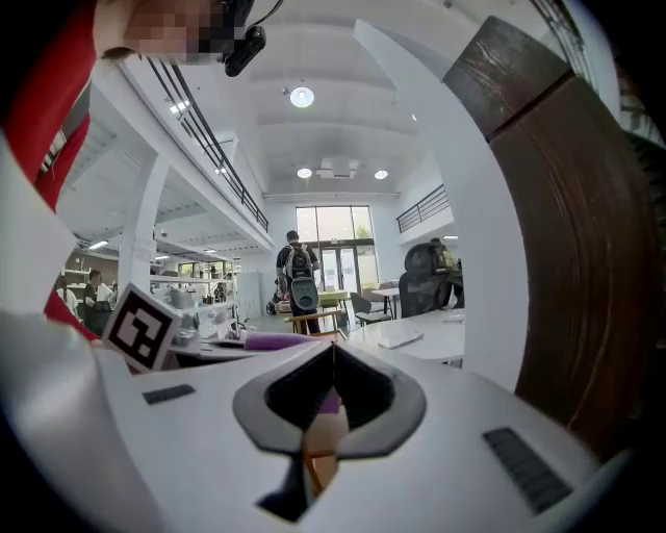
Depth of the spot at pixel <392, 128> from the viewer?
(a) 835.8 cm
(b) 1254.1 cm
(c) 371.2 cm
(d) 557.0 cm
c
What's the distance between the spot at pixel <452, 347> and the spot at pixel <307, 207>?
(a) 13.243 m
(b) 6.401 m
b
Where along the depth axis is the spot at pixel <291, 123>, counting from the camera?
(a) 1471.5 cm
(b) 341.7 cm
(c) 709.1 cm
b
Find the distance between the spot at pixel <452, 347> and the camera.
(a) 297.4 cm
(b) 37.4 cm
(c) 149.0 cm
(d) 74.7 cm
b
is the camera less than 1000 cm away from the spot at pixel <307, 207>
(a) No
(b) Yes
b
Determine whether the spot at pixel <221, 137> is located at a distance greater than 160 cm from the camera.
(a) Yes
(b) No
a
